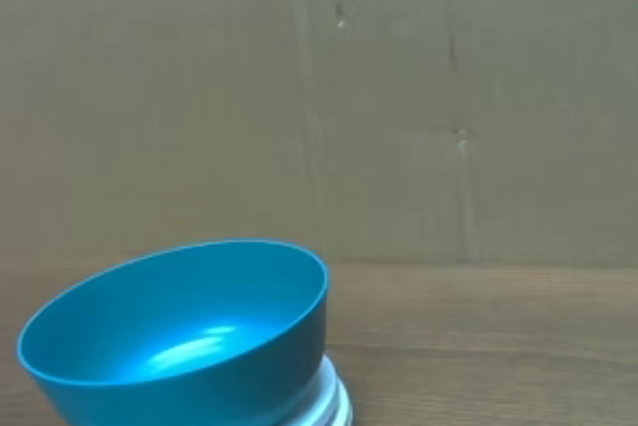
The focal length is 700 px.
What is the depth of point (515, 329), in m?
0.53
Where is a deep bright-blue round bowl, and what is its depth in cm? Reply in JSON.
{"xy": [174, 351], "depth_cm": 45.4}
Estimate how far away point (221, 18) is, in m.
0.63
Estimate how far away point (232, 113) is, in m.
0.67
